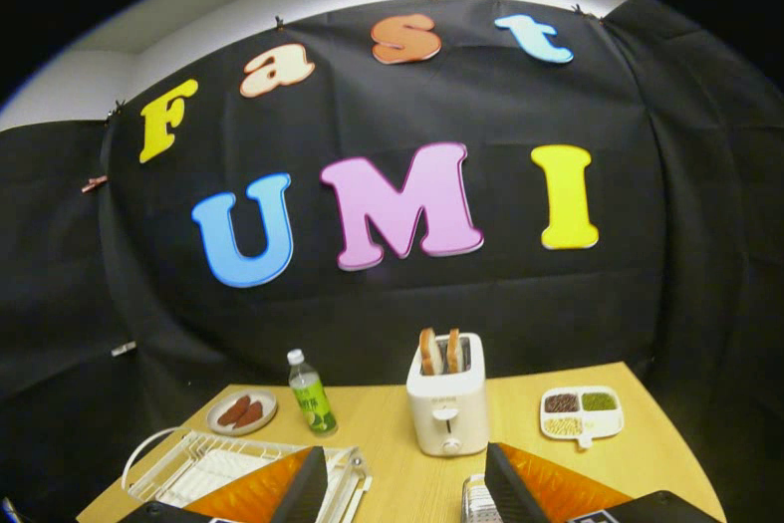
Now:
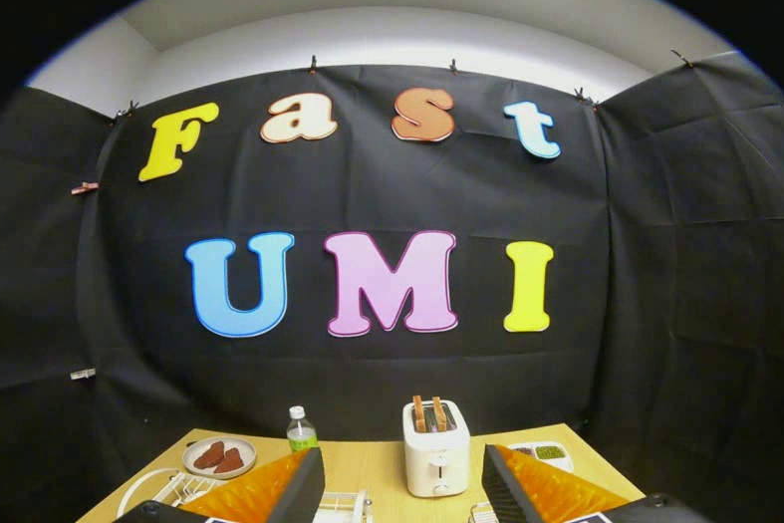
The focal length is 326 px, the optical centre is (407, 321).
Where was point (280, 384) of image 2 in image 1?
[301, 328]
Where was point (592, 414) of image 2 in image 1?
[660, 350]
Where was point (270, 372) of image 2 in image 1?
[290, 317]
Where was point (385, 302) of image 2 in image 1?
[395, 226]
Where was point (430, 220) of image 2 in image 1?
[434, 134]
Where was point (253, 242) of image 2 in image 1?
[251, 190]
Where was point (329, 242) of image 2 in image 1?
[325, 173]
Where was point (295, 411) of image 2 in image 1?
[293, 357]
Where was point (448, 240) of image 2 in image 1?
[458, 151]
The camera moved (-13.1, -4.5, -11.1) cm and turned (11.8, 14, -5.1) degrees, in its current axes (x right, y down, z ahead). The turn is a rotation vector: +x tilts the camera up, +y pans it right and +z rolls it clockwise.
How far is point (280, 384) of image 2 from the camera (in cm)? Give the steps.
Match in image 1: (301, 328)
Lens distortion: too large to triangulate
Estimated depth ≈ 83.8 cm
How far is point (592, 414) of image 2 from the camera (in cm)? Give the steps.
Match in image 1: (660, 350)
Lens distortion: too large to triangulate
Estimated depth ≈ 103.9 cm
